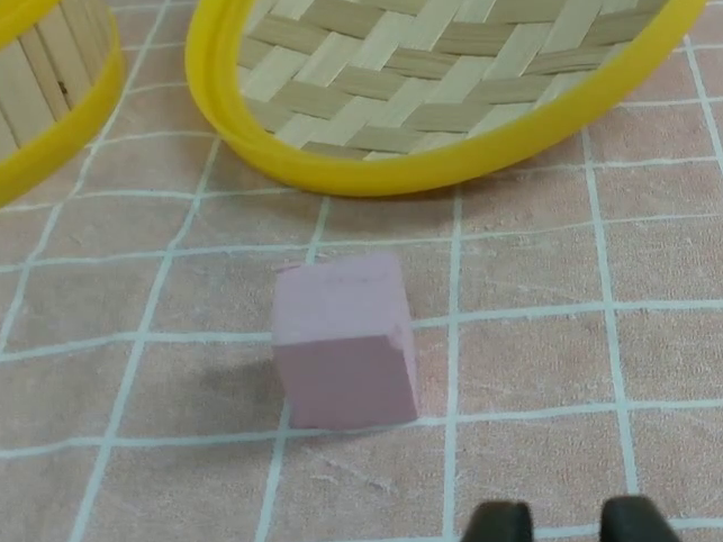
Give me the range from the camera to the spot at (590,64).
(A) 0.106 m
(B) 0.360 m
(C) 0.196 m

B

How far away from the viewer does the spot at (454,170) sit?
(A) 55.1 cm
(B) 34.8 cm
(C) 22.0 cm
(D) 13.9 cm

B

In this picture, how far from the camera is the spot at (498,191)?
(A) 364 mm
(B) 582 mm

A

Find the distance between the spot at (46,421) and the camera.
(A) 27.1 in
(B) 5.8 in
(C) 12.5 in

C

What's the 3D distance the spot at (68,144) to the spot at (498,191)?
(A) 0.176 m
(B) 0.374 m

A

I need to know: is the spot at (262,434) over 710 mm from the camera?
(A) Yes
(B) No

B

